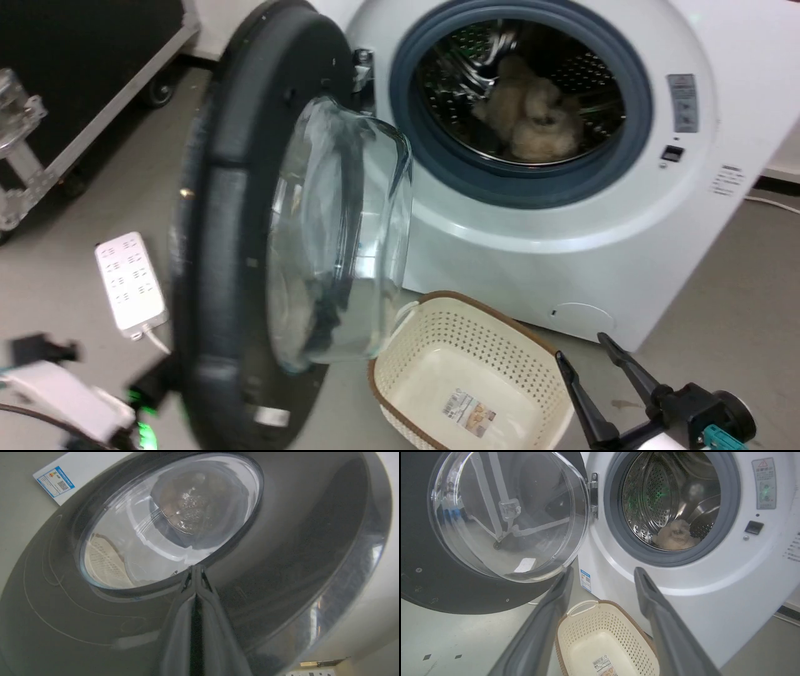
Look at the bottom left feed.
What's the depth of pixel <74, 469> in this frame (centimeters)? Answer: 44.1 cm
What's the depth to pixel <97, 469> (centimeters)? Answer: 43.8 cm
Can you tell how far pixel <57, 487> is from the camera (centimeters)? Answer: 48.2 cm
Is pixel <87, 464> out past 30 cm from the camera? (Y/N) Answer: Y
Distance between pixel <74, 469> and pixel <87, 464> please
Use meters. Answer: 0.052 m
